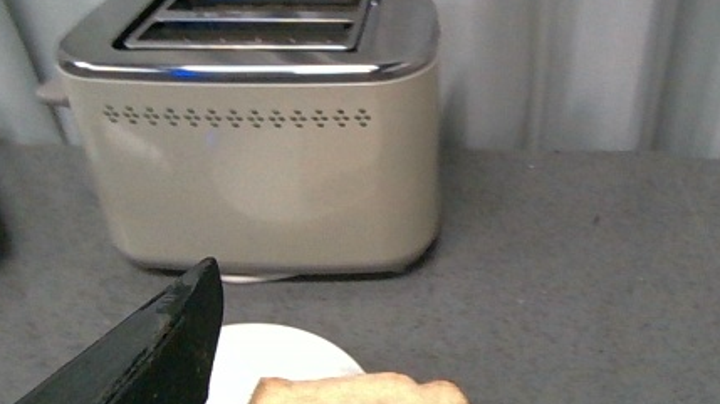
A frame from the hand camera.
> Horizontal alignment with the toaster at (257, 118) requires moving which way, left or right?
I'm going with left.
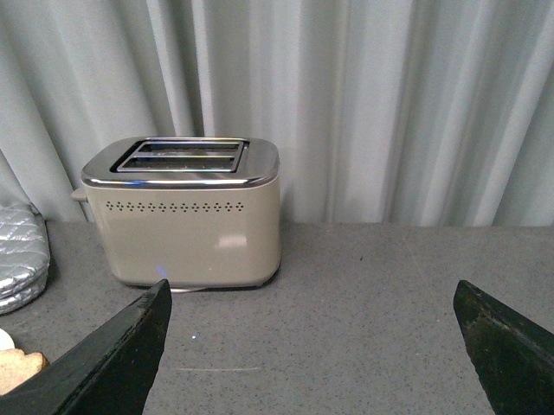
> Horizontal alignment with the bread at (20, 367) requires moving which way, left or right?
I'm going with left.
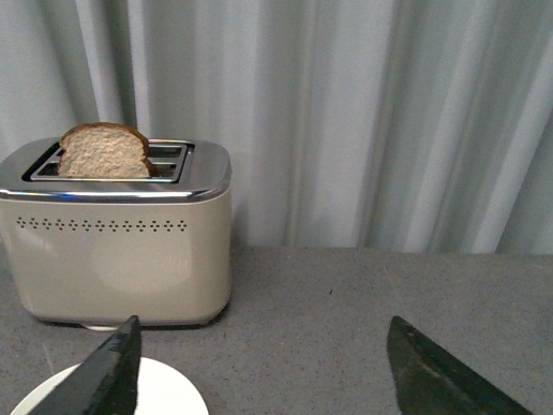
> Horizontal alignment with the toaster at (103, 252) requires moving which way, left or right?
I'm going with left.
